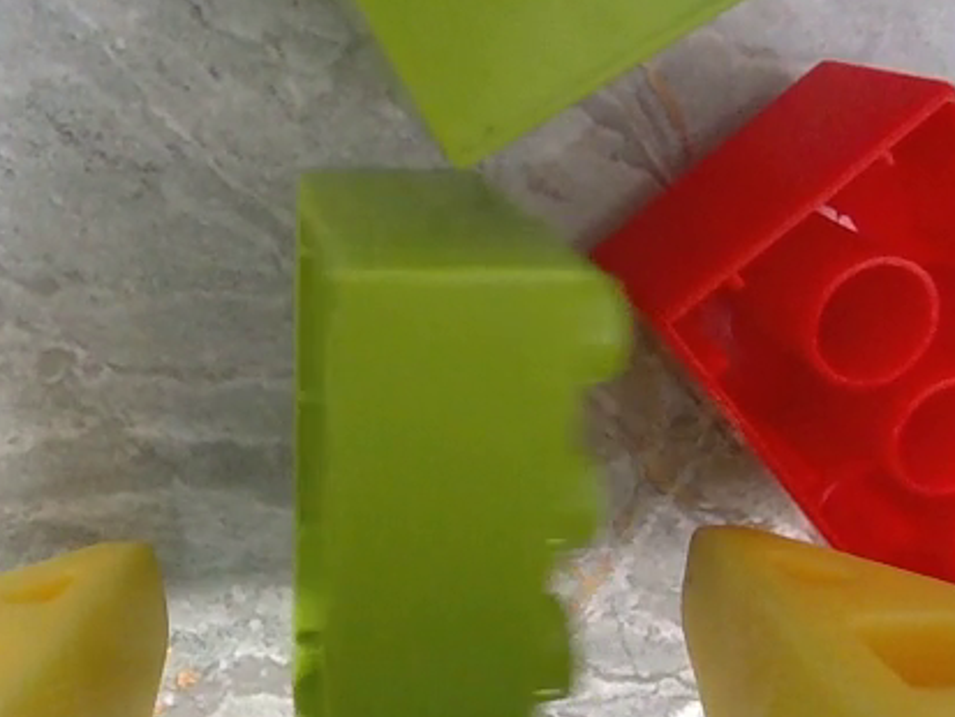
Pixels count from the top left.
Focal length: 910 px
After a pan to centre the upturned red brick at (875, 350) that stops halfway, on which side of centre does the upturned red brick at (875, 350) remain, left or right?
Right
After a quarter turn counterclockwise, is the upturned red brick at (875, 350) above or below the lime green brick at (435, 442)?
Above
